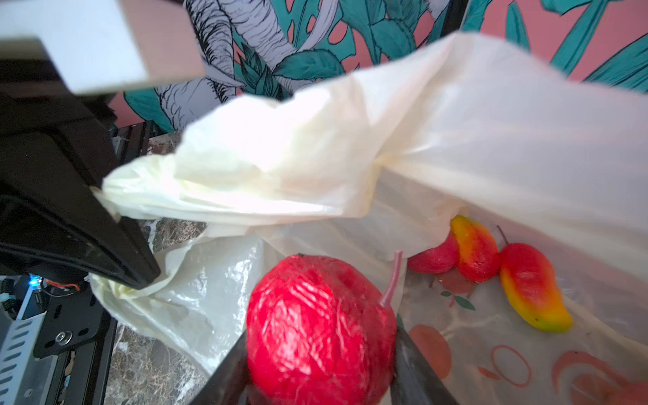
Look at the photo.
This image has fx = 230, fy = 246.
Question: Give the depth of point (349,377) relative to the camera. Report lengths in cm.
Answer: 6.4 cm

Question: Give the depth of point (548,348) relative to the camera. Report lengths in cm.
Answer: 22.7 cm

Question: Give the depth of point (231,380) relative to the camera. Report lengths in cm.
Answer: 6.7 cm

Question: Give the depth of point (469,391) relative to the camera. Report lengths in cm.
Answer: 21.3 cm

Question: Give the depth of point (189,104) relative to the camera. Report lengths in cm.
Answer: 50.2 cm

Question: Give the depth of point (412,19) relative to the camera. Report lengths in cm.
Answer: 52.8 cm

